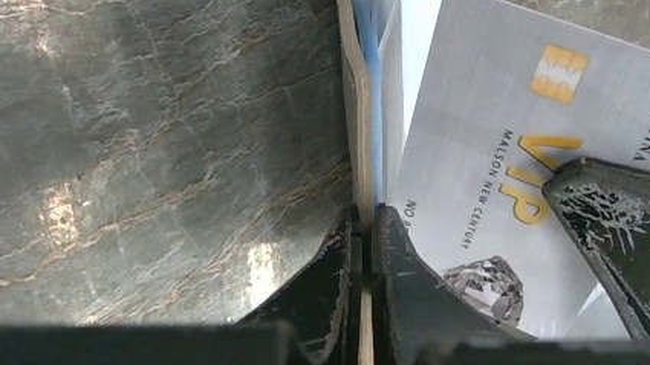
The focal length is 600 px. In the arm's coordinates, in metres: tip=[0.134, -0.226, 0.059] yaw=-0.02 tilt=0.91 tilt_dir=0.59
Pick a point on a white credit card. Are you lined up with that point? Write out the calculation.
White credit card: pixel (528, 92)
Where the gripper would land if lowered vertically: (242, 165)
Offset right in the picture ≈ 0.015 m
Offset up in the picture ≈ 0.038 m
Picture right, in the arm's axes = (cos(yaw), sin(yaw)) = (cos(-0.02), sin(-0.02)) = (1.000, -0.020)
Picture up, in the arm's axes = (-sin(yaw), cos(yaw)) = (0.020, 1.000)
Move = offset right × picture right + offset up × picture up = 0.015 × (1.000, -0.020) + 0.038 × (0.020, 1.000) = (0.016, 0.038) m
New position = tip + move = (0.134, -0.226) + (0.016, 0.038) = (0.150, -0.188) m
Length of the move = √(0.016² + 0.038²) = 0.041 m
Lined up (within 0.02 m)? 0.041 ≥ 0.02, so no
